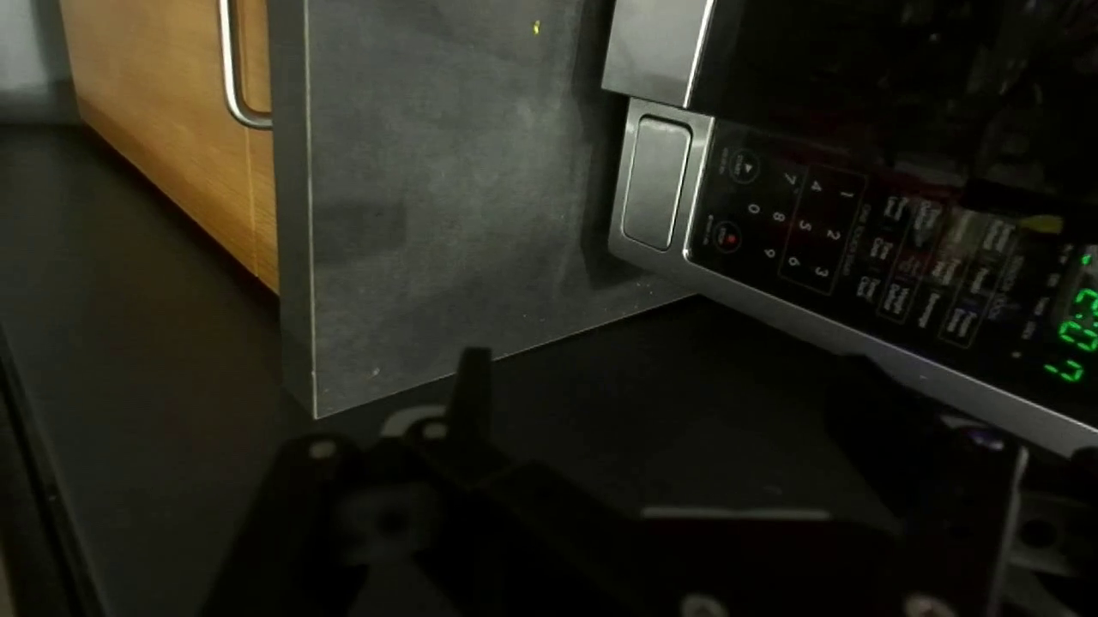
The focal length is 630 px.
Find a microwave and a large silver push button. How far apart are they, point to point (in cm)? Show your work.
Microwave: at (859, 178), depth ~ 26.7 cm
Large silver push button: at (661, 151), depth ~ 32.9 cm
Gap across the image ~ 7.8 cm
Depth gap = 32.9 - 26.7 = 6.2 cm
Total distance = sqrt(gap across the image**2 + depth gap**2) = sqrt(7.8**2 + 6.2**2) = 10.0 cm
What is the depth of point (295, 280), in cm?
30.1
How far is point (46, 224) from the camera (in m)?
0.586
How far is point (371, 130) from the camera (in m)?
0.276
